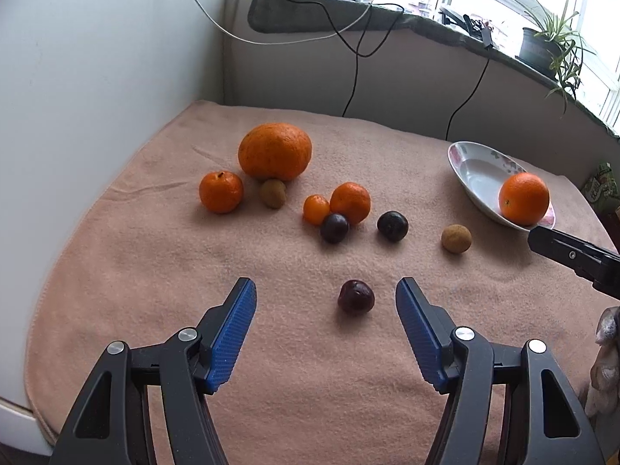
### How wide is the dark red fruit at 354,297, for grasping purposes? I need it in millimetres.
Around 25 millimetres across.

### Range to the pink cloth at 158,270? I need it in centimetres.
16.9 centimetres, roughly.

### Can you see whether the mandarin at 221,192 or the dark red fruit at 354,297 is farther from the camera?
It would be the mandarin.

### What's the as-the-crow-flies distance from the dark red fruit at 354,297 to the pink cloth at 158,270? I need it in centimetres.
Around 14.6 centimetres, point to point.

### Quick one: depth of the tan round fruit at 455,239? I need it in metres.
I'd say 0.218 metres.

